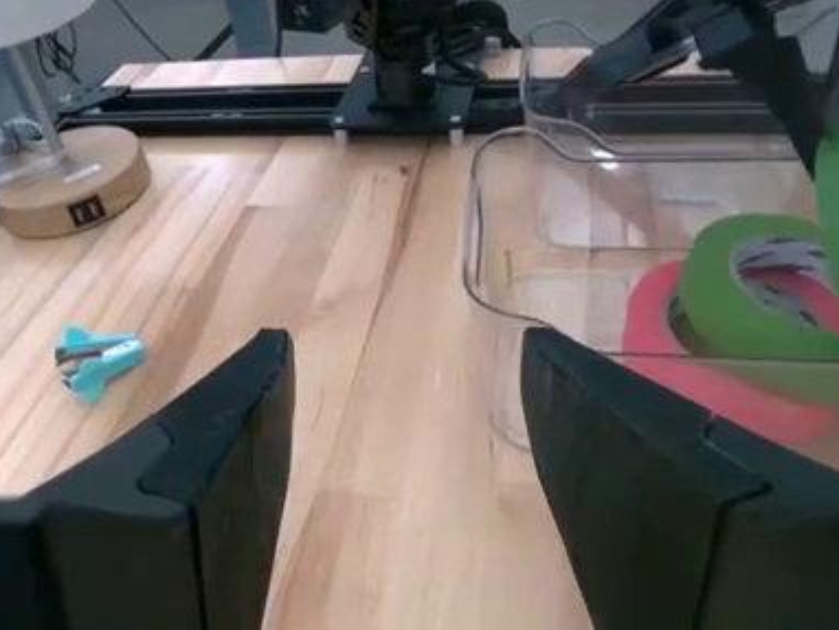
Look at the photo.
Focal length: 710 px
Operator: If the picture stays fixed, which way must the frame move to put the teal staple remover in the centre, right or left?
Robot: Left
Operator: Does the teal staple remover lie within pixel columns 0 to width / 2?
Robot: Yes
